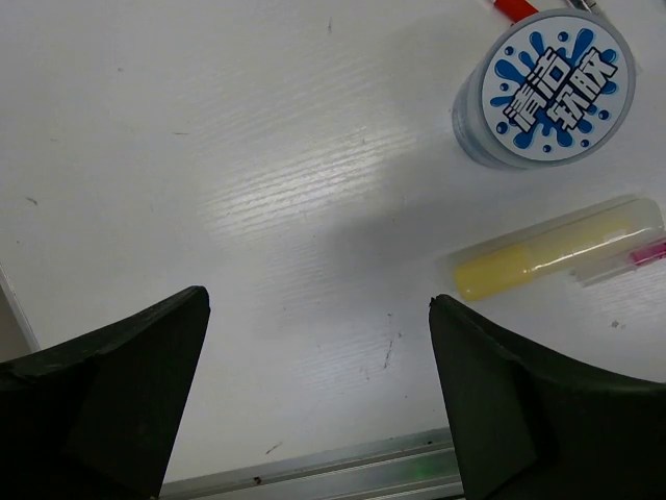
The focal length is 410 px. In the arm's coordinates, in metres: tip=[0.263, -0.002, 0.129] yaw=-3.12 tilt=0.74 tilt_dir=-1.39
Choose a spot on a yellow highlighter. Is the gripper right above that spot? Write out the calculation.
Yellow highlighter: pixel (616, 229)
Spot straight below the gripper: (351, 251)
Offset right in the image ~ 0.156 m
Offset up in the image ~ 0.019 m
Image right, in the arm's axes = (cos(yaw), sin(yaw)) = (cos(-3.12), sin(-3.12)) = (-1.000, -0.022)
Image up, in the arm's axes = (-sin(yaw), cos(yaw)) = (0.022, -1.000)
Move = offset right * image right + offset up * image up = 0.156 * (-1.000, -0.022) + 0.019 * (0.022, -1.000) = (-0.156, -0.022) m
New position = tip + move = (0.263, -0.002) + (-0.156, -0.022) = (0.107, -0.024) m
Length of the move = sqrt((-0.156)**2 + (-0.022)**2) = 0.158 m
Lined up (within 0.02 m)? 0.158 >= 0.02, so no
